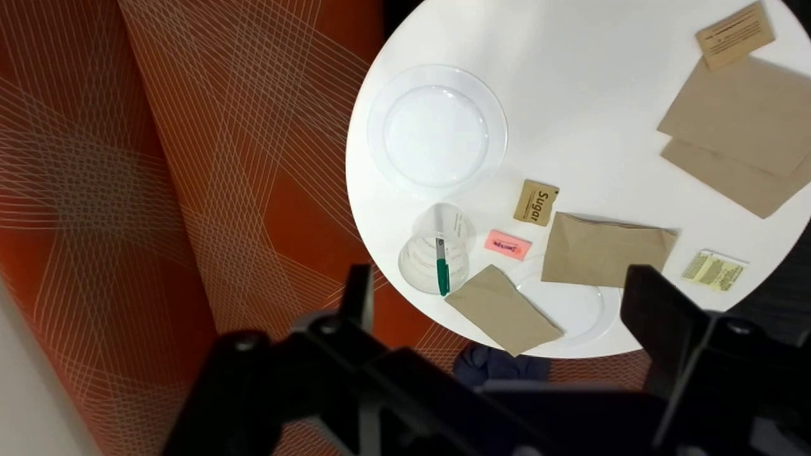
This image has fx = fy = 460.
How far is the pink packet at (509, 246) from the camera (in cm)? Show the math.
Physical span ≈ 6.2 cm
Edges: (487, 238), (526, 252)
Apparent span = √((526 - 487)² + (252 - 238)²) = 41 px
Distance from the camera = focal length · physical span / apparent span = 460 · 6.2 / 41 = 69.6 cm
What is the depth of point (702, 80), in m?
0.53
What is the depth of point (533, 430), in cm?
7.5
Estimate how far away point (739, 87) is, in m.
0.53
